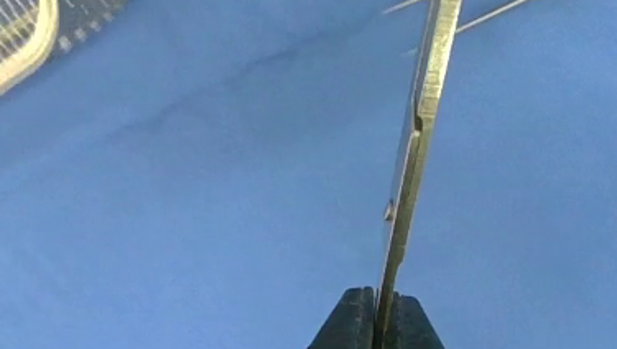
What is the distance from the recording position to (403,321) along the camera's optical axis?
11.8cm

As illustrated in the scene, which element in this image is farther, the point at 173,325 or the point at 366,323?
the point at 173,325

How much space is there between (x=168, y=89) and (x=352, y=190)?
0.290 feet

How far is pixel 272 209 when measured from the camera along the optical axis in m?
0.32

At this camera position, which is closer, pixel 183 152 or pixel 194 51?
pixel 194 51

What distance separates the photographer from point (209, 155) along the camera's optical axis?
31.9 centimetres

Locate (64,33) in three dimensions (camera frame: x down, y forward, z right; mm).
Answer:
(-48, 257, -82)

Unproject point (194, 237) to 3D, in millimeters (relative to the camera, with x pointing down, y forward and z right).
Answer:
(30, 341, -52)

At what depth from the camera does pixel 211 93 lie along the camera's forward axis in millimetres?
305

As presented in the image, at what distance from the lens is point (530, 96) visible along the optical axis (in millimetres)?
261

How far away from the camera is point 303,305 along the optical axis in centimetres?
33.9

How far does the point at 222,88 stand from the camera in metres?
0.30

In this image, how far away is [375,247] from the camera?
1.021 feet

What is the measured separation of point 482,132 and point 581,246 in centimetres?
6.3

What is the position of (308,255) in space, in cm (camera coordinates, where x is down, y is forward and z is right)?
(3.8, 32.6, 0.1)

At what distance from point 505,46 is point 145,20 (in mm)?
144

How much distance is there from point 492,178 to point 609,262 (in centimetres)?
6.0

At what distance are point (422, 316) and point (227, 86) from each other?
0.19 metres

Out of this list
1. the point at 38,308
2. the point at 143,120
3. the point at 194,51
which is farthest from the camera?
the point at 38,308

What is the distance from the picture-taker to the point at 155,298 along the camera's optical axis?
1.207 feet

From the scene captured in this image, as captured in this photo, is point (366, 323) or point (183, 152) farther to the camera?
point (183, 152)

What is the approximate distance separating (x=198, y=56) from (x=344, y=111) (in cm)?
6.4

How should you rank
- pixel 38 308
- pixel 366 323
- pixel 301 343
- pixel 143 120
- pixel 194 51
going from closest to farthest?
pixel 366 323 < pixel 194 51 < pixel 143 120 < pixel 301 343 < pixel 38 308
